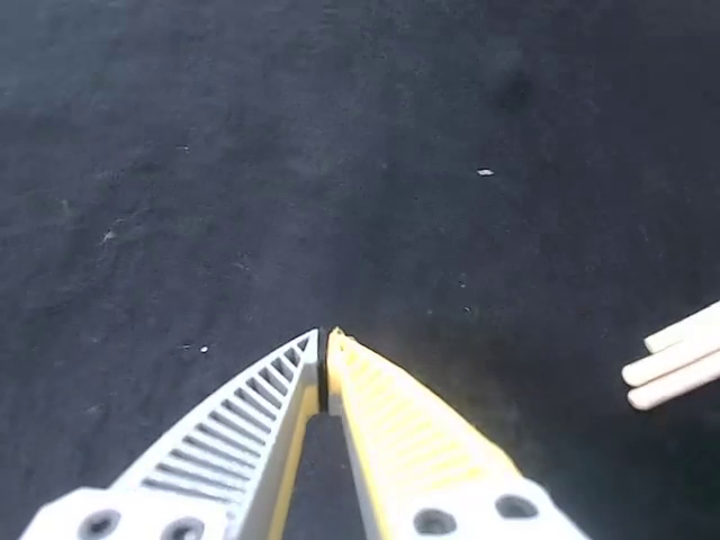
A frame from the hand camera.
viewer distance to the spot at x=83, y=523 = 7.1 centimetres.
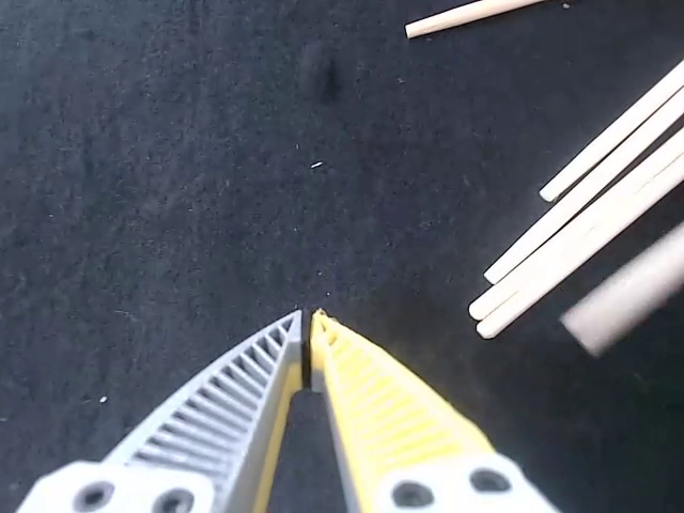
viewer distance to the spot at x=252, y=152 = 18.4 centimetres.
